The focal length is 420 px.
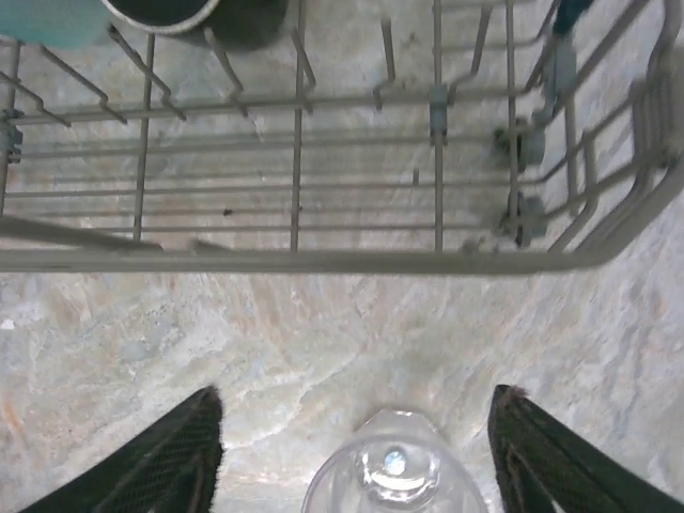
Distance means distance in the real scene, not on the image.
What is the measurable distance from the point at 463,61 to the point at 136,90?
0.250m

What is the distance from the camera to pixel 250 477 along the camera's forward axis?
0.279 meters

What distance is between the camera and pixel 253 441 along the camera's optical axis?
0.281m

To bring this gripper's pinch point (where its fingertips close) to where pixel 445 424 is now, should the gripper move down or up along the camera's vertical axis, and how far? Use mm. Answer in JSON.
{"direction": "down", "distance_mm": 72}

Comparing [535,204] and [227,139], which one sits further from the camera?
[227,139]

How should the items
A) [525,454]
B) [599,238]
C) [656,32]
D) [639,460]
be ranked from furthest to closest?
[656,32] > [639,460] > [599,238] > [525,454]

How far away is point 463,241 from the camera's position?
0.911 ft

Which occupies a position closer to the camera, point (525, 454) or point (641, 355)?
point (525, 454)

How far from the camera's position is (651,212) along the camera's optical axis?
0.389 feet

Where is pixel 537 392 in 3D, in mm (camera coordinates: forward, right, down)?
(260, 120, 85)

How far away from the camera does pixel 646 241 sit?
262mm

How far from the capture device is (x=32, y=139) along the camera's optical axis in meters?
0.333

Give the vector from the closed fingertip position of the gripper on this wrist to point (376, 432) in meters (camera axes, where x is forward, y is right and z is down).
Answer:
(0.163, 0.017, 0.074)

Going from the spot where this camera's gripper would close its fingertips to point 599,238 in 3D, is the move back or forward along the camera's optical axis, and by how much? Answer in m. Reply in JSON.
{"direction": "forward", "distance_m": 0.026}

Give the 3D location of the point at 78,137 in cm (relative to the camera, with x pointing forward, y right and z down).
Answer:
(32.9, -21.3, -9.5)

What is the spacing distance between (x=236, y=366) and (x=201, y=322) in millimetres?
40

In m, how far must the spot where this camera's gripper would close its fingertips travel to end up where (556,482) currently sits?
0.043

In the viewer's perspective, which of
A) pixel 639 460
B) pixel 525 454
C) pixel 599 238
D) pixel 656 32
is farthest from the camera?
pixel 656 32

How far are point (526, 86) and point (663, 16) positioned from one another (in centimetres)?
9.7

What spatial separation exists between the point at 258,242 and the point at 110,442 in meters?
0.178

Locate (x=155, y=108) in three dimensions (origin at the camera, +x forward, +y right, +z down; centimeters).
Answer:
(32.2, -14.8, -11.5)

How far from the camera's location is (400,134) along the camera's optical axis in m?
0.292

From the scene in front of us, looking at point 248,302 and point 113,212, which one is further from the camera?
point 113,212

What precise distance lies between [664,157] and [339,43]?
0.809 feet

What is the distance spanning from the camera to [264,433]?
28.1cm

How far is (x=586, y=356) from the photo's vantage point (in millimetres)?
259

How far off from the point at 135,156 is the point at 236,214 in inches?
3.83
